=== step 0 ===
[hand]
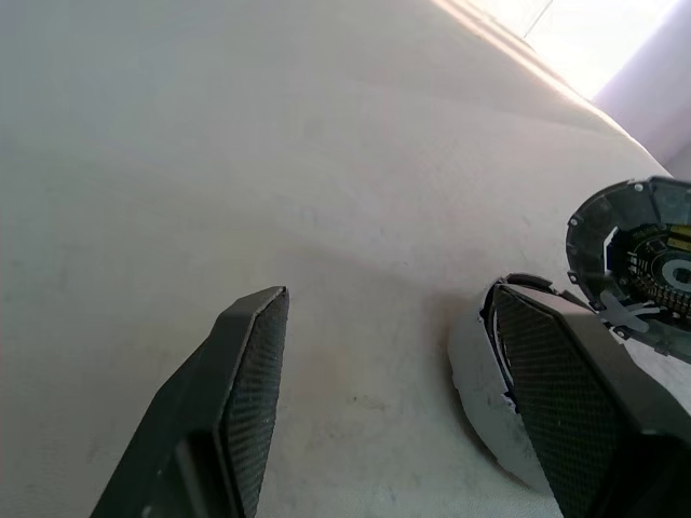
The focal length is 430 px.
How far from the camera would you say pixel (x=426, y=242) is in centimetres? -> 24.5 centimetres
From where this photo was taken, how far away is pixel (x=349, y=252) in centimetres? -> 21.0 centimetres
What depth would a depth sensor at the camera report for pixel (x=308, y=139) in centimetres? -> 26.2 centimetres
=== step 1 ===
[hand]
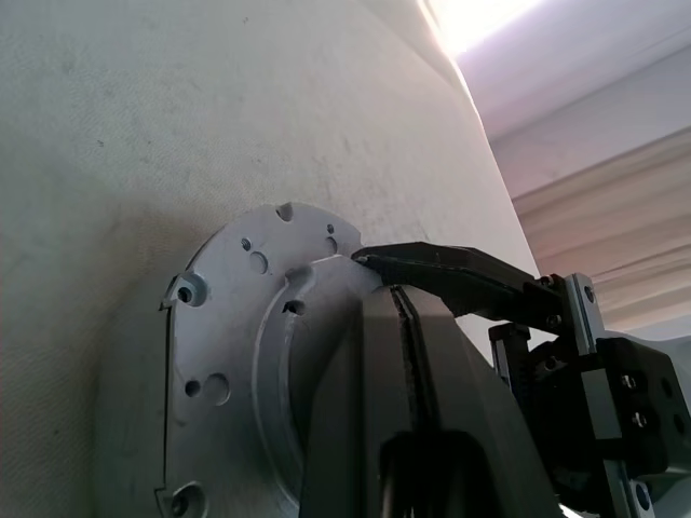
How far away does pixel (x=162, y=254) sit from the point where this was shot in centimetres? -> 12.1 centimetres
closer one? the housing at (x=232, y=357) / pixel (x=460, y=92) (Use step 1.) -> the housing at (x=232, y=357)
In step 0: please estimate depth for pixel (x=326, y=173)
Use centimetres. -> 24.6 centimetres
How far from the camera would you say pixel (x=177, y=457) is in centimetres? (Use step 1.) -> 7.2 centimetres
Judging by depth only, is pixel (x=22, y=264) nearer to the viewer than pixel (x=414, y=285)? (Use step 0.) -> yes
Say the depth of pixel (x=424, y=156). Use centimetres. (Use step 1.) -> 36.3 centimetres
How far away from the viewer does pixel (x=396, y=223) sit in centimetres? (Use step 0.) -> 24.4 centimetres
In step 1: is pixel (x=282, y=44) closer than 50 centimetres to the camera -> yes
